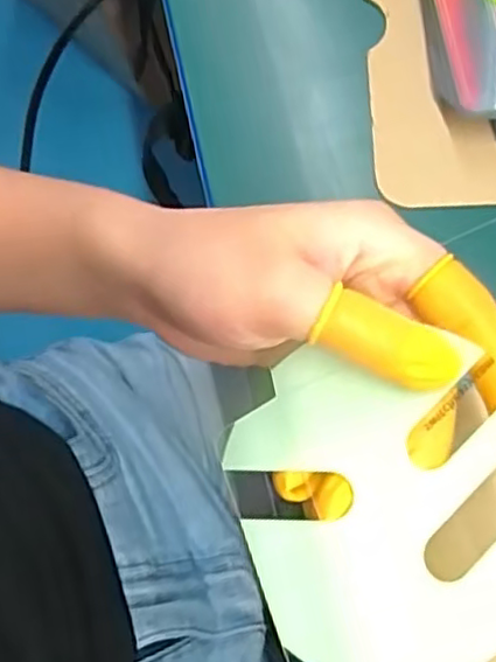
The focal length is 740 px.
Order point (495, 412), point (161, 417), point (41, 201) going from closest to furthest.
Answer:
point (495, 412), point (41, 201), point (161, 417)

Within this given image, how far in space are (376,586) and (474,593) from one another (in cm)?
2.7

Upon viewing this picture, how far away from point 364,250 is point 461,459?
6.6 centimetres

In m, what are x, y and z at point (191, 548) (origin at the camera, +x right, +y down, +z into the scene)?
(-0.028, 0.115, 0.423)

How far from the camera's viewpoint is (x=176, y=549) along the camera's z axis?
41.0 centimetres

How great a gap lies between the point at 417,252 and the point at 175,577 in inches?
9.59

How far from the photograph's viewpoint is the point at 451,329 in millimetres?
217

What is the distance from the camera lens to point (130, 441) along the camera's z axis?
0.436 meters

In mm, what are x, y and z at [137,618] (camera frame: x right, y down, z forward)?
(-47, 125, 354)

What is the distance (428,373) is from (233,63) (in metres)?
0.199

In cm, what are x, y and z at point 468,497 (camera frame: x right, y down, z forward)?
(6.3, 4.7, 21.1)

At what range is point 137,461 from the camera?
16.95 inches

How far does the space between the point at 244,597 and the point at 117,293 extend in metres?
0.227

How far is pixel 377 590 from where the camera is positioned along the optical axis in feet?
0.698

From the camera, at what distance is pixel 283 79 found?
1.081 feet

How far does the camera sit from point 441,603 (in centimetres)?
20.8

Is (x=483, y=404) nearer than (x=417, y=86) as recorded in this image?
Yes

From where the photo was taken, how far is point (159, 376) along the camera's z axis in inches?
18.58

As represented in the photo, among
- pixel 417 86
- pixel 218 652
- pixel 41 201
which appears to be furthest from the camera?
pixel 218 652

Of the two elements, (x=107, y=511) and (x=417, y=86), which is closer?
(x=417, y=86)

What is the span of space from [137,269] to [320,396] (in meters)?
0.068

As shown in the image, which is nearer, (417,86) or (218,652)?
(417,86)

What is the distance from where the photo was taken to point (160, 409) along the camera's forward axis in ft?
1.503
